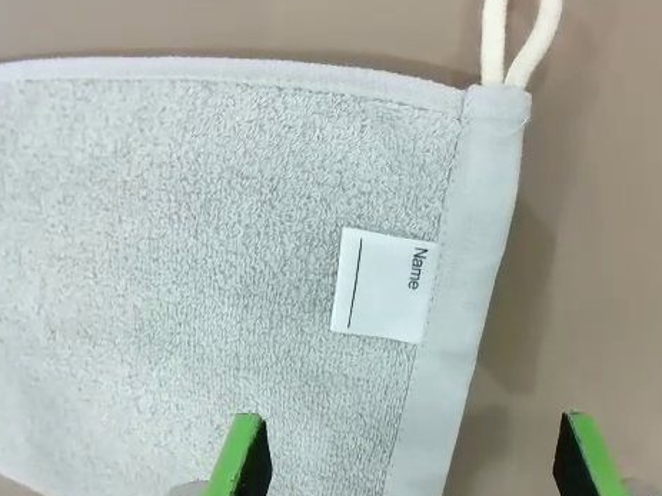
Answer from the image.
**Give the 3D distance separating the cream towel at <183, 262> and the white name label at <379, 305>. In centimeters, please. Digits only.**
6.3

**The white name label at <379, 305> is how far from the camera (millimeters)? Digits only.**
153

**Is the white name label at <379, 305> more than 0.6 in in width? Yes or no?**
Yes.

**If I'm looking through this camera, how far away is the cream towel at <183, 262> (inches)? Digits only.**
6.0

